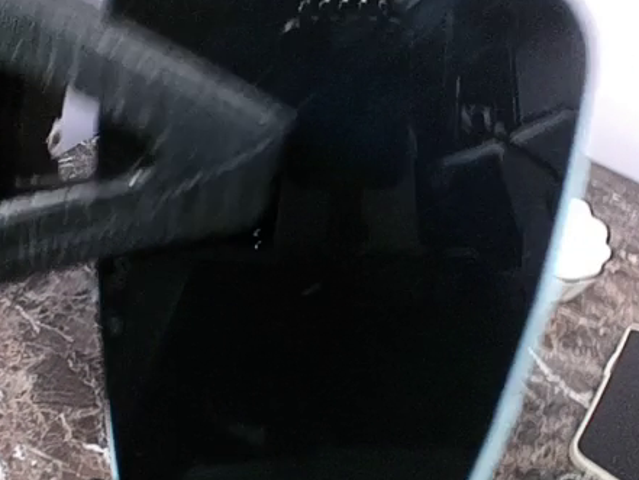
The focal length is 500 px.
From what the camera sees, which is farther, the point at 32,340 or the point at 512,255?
the point at 32,340

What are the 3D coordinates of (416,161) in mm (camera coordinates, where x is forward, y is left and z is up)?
(72, -14, 12)

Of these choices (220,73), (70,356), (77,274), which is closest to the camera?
(220,73)

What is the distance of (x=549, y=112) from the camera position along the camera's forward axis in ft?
0.225

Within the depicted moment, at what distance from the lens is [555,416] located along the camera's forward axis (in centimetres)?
32.7

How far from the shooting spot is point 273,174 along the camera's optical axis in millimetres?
67

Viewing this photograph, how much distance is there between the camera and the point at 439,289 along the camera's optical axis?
0.078 m

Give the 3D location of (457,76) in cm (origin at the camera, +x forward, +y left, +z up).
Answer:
(6.8, -2.0, 2.4)

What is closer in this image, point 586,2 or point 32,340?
point 32,340

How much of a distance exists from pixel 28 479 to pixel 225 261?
32.8 cm

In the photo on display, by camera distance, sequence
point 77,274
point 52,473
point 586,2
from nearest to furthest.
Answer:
point 52,473
point 77,274
point 586,2

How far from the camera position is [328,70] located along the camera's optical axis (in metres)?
0.067

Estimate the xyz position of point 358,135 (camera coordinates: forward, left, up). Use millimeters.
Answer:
(71, -6, 15)

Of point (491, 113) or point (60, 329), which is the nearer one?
point (491, 113)

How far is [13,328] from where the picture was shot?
0.381 meters

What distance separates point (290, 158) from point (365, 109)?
13 millimetres

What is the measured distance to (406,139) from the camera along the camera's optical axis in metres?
0.071

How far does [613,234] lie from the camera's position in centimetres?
47.9

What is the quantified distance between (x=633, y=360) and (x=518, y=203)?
370mm

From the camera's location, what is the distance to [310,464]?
8.7cm

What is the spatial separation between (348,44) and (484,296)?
45 millimetres
